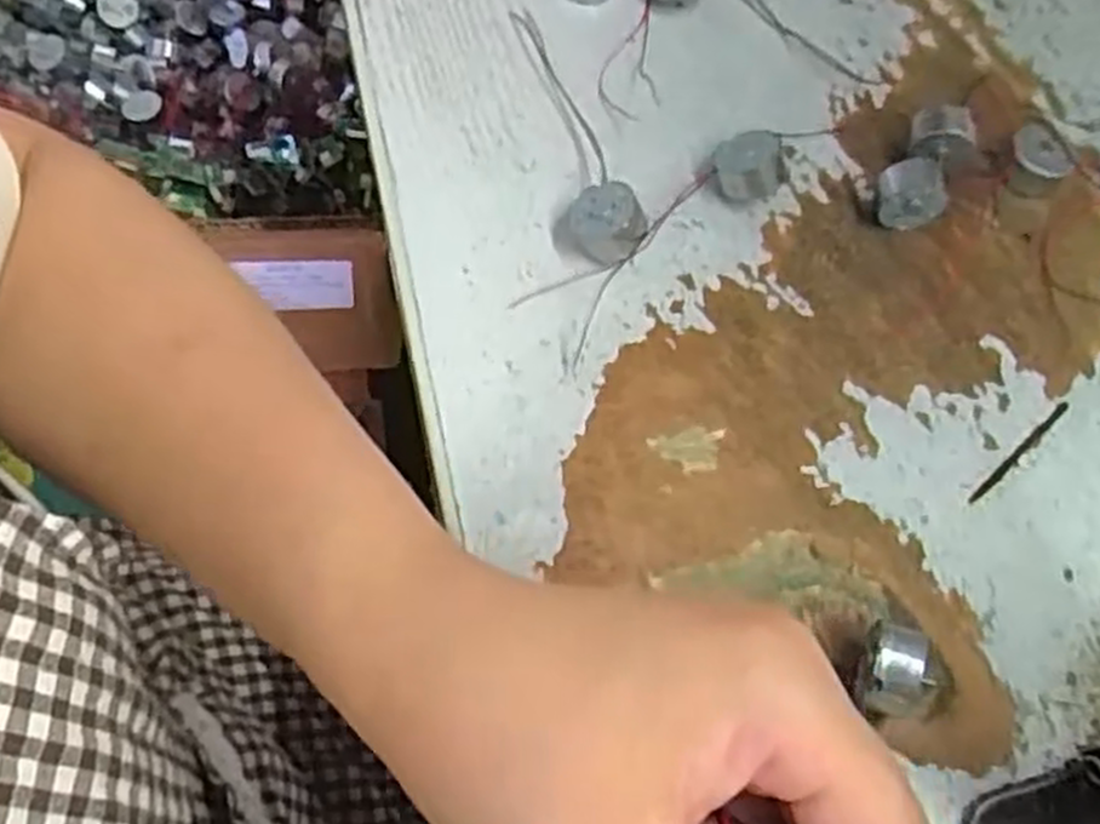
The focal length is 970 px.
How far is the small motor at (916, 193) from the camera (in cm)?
33.6
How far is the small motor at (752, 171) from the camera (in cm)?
34.0
